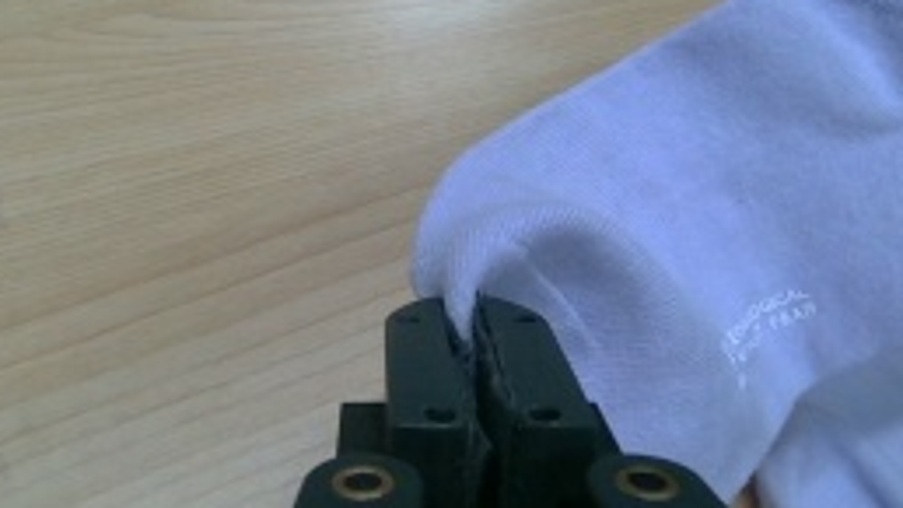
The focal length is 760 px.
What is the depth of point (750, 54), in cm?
14.8
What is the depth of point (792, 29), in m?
0.14
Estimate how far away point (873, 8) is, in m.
0.14
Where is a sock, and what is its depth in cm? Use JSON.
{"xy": [817, 183], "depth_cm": 15.1}
